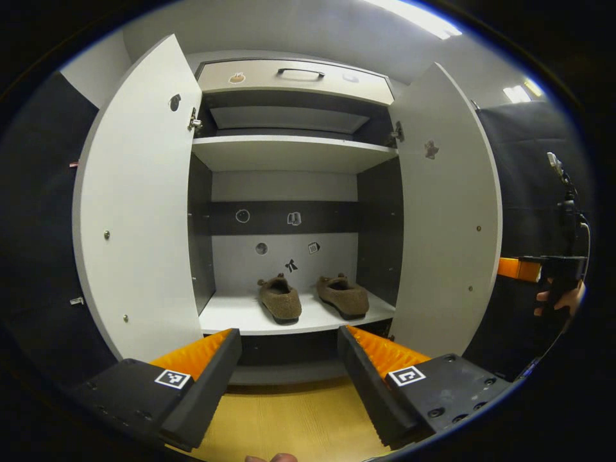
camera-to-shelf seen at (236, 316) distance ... 44.9 centimetres.
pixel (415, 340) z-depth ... 35.8 centimetres.
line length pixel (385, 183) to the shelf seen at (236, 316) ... 57.0 centimetres.
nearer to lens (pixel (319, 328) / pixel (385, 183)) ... Pixel (319, 328).
